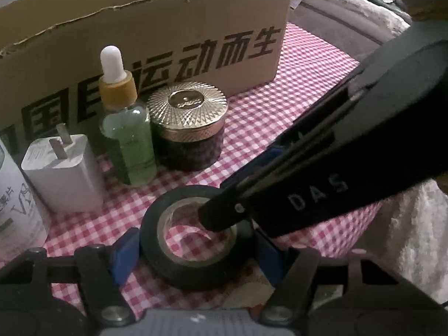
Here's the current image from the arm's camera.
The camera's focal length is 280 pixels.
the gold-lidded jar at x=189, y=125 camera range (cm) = 17
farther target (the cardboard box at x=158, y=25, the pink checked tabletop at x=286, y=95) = pink checked tabletop
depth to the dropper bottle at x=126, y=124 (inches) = 6
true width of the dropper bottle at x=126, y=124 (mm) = 29
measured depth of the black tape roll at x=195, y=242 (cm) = 17
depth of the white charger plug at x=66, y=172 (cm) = 15
